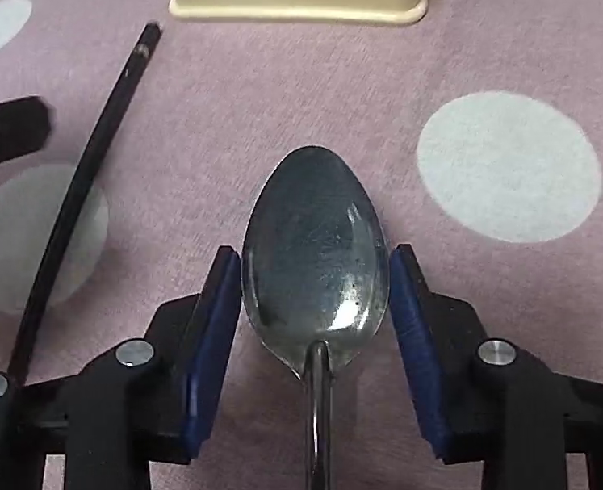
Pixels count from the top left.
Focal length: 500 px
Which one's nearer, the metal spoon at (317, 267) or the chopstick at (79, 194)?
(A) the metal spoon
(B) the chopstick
A
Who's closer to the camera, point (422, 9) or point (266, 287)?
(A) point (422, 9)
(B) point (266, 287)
B
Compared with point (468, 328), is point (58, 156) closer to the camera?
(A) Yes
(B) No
B
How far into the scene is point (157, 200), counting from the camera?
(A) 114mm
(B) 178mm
B
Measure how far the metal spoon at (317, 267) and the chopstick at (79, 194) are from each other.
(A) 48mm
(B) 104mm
B
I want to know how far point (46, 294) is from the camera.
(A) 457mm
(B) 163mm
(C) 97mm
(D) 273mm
B
